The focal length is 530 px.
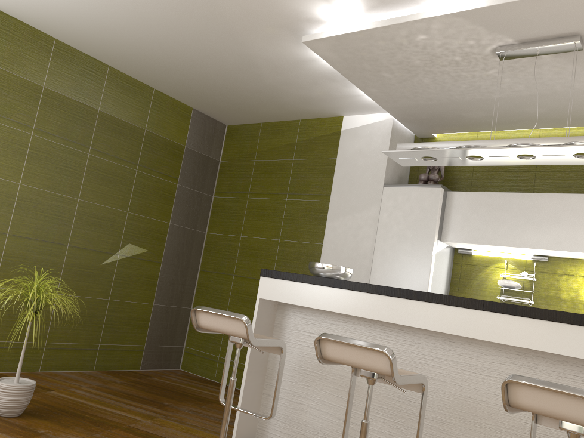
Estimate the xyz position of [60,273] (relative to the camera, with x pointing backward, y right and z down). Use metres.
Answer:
(-4.55, -1.99, 0.46)

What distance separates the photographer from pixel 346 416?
8.80ft

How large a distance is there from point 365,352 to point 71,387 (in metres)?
2.83

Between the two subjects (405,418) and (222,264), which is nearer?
(405,418)

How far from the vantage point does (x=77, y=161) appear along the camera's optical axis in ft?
15.2

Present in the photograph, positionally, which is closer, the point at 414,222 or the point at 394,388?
the point at 394,388

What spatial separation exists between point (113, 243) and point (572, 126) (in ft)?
13.4

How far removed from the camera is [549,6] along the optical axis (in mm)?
2723

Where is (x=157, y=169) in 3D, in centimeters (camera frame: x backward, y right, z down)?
(-531, -135, -50)

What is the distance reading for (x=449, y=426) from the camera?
9.25 feet

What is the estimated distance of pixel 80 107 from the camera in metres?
4.62

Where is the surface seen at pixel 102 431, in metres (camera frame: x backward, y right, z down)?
(-3.19, -1.14, 1.28)

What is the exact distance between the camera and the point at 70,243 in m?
4.61

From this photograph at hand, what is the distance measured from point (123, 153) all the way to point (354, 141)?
2.18 meters

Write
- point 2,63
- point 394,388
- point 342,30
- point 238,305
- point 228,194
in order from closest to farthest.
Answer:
point 394,388, point 342,30, point 2,63, point 238,305, point 228,194

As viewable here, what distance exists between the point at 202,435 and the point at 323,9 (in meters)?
2.82

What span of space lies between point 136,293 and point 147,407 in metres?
1.49

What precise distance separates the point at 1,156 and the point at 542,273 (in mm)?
4352

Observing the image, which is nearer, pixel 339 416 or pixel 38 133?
pixel 339 416

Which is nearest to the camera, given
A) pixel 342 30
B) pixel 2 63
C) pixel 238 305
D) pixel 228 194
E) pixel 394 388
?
pixel 394 388

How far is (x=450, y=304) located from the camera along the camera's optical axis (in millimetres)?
2740

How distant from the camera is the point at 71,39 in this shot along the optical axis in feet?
14.4

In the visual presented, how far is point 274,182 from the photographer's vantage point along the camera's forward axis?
544cm
